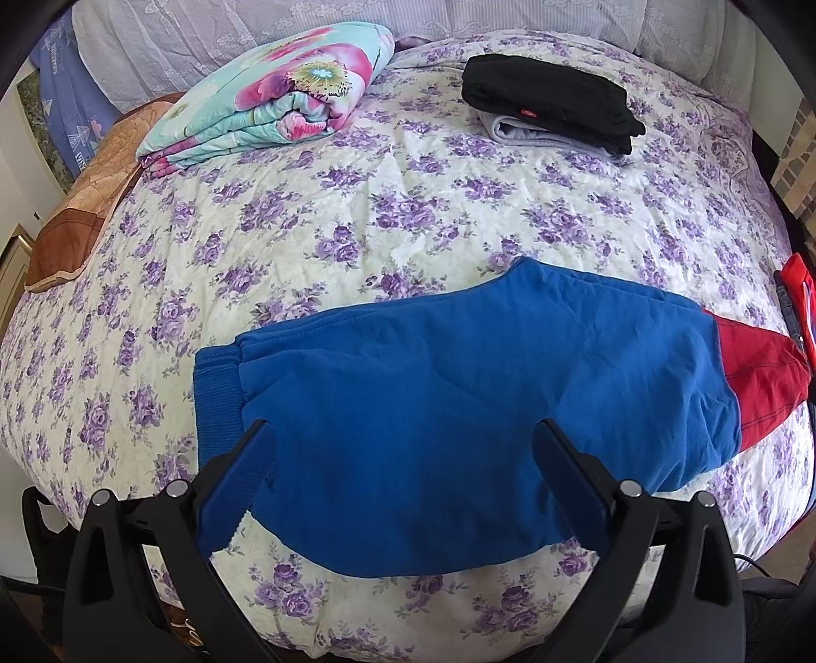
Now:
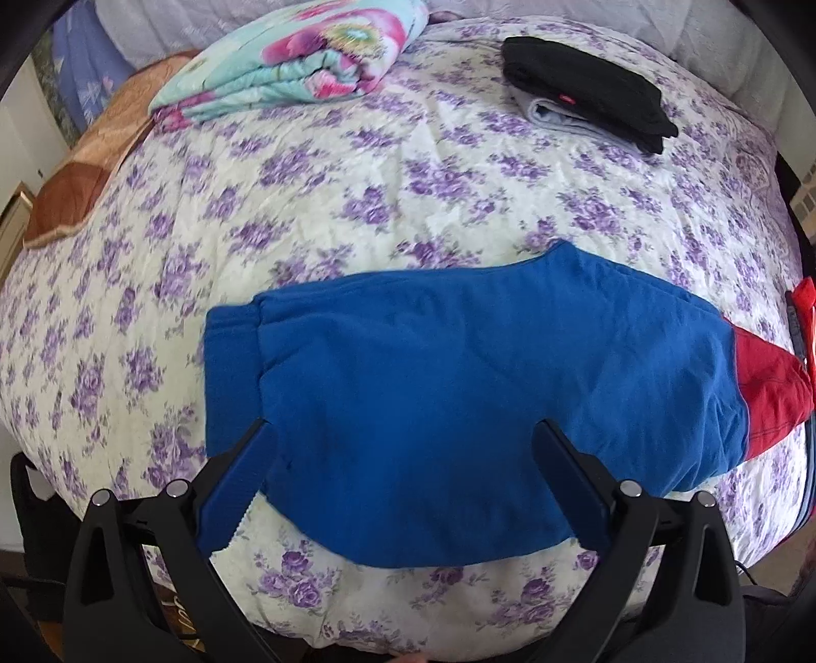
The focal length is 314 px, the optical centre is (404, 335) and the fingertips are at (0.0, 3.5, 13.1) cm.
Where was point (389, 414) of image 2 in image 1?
[361, 435]
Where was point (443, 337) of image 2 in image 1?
[409, 362]
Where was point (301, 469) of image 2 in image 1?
[285, 489]
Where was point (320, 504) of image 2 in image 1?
[302, 519]
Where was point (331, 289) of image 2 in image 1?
[302, 326]
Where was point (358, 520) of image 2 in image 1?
[337, 534]
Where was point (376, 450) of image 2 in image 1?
[351, 468]
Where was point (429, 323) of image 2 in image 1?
[394, 350]
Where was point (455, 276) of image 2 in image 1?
[419, 304]
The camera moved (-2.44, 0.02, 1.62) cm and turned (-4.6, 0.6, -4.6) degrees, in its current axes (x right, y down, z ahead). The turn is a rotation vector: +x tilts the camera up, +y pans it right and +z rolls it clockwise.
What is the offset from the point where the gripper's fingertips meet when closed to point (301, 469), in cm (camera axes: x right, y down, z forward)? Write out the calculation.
Same point in image 1: (285, 489)
Lens distortion: too large to triangulate
Depth by eye ≈ 14.2 cm
Right of the camera ≈ -5.2 cm
Down from the camera ≈ 6.8 cm
From the fingertips = (right, down, depth) − fingertips = (-5.2, 6.8, 14.2) − (0.0, 3.5, 13.1) = (-5.2, 3.3, 1.1) cm
If I closed now, would that point be between the fingertips? no
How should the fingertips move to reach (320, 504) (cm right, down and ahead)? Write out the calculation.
Same point in image 1: (302, 519)
Lens distortion: too large to triangulate
Depth by eye ≈ 14.1 cm
Right of the camera ≈ -4.3 cm
Down from the camera ≈ 8.7 cm
From the fingertips = (right, down, depth) − fingertips = (-4.3, 8.7, 14.1) − (0.0, 3.5, 13.1) = (-4.3, 5.2, 1.0) cm
If I closed now, would that point be between the fingertips? no
